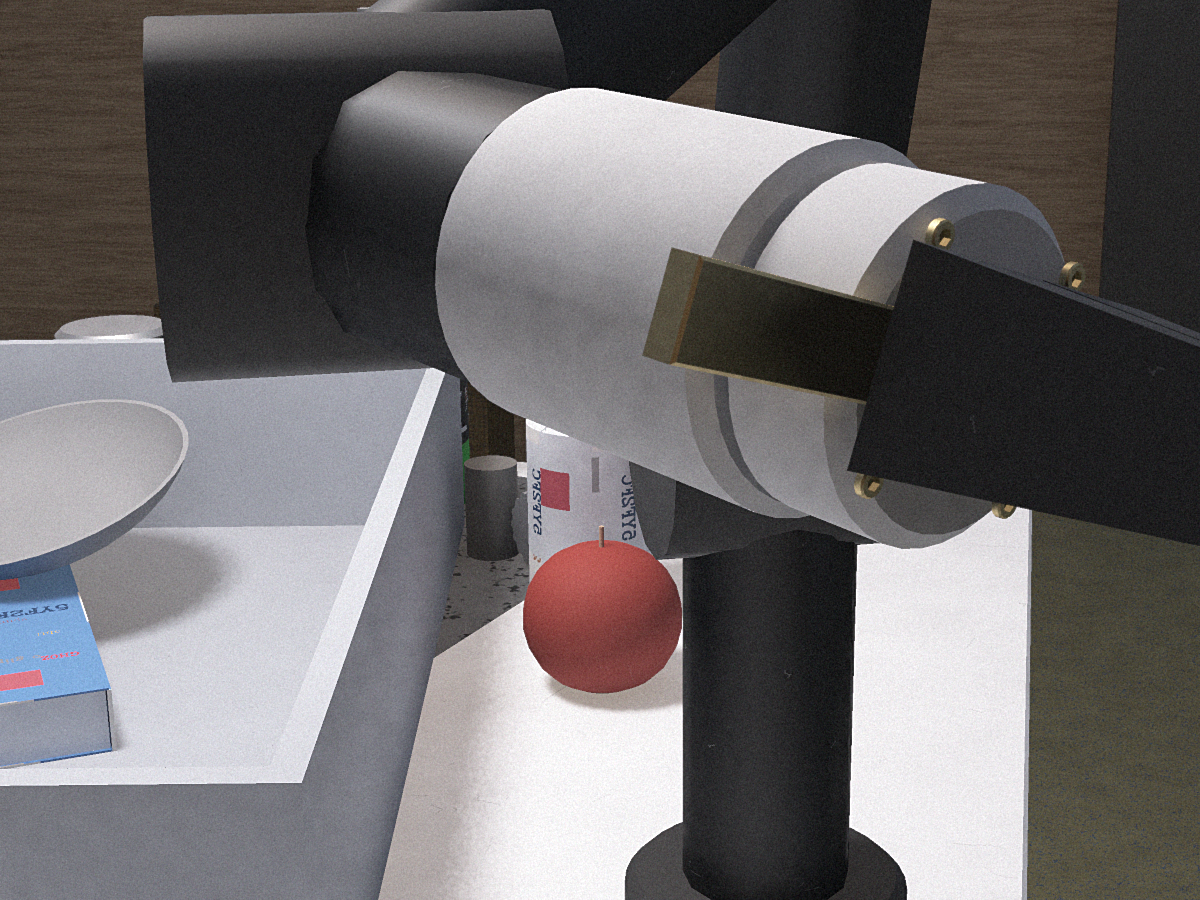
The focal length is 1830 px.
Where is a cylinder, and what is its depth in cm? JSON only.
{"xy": [490, 507], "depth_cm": 106.4}
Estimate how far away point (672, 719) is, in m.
0.858
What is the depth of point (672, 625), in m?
0.869
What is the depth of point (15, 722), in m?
0.807
